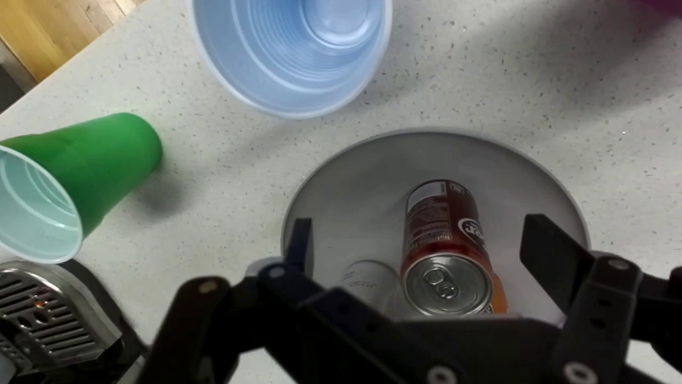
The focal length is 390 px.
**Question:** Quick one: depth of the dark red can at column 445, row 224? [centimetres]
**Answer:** The dark red can at column 445, row 224 sits about 25.2 cm away.

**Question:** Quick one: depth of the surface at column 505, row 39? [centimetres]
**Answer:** The surface at column 505, row 39 sits about 26.2 cm away.

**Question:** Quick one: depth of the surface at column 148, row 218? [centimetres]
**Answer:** The surface at column 148, row 218 sits about 40.2 cm away.

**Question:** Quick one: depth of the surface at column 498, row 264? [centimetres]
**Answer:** The surface at column 498, row 264 sits about 34.3 cm away.

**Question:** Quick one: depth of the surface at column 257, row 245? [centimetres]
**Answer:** The surface at column 257, row 245 sits about 39.2 cm away.

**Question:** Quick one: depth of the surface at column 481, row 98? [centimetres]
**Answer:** The surface at column 481, row 98 sits about 28.3 cm away.

